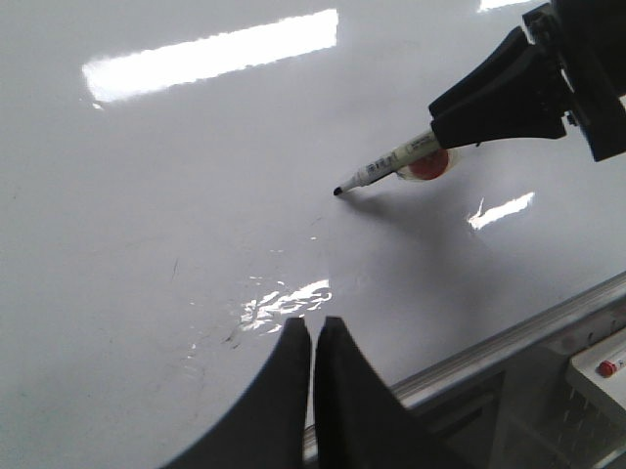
<question>For the whiteboard seen at (147, 244), what's the left/right correction for the gripper? Report lengths in mm. A rough figure will do. Tell me briefly.</question>
<answer>Should be 101 millimeters to the left.</answer>
<question>How far must you still advance to be level with the whiteboard seen at (147, 244)? Report lengths in mm. A rough figure will do. Tell me briefly.</question>
<answer>182 millimeters in the pointing direction.</answer>
